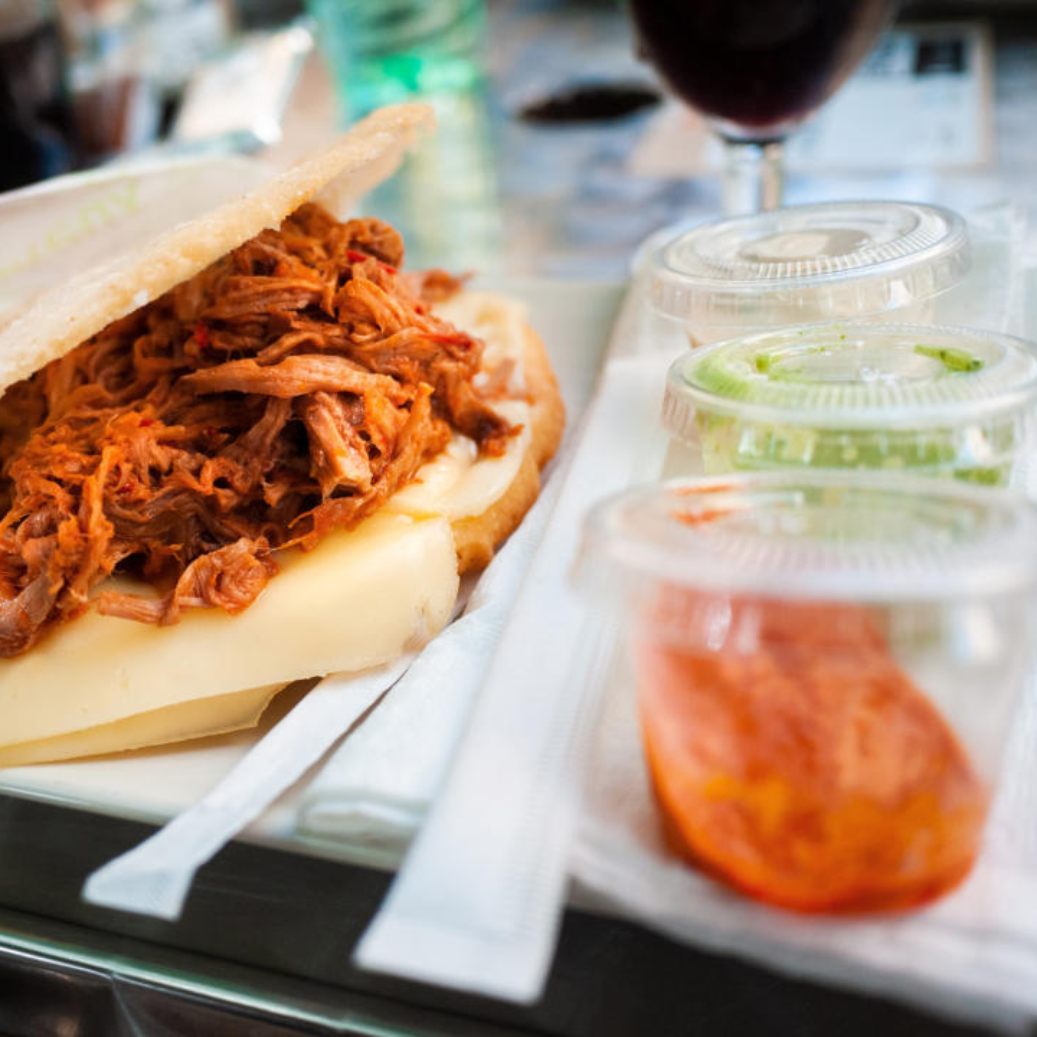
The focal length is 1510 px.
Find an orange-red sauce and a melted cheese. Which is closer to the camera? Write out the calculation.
Orange-red sauce: at (804, 759), depth ≈ 17.3 cm
Melted cheese: at (146, 660), depth ≈ 23.4 cm
Comparison: 17.3 < 23.4
Closer to the camera: orange-red sauce
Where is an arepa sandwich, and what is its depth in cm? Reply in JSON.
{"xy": [163, 493], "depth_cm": 24.5}
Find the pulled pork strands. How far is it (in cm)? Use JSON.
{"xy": [176, 452], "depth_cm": 24.9}
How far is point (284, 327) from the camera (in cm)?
26.1
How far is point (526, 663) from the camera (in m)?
0.204
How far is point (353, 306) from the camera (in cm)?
26.4
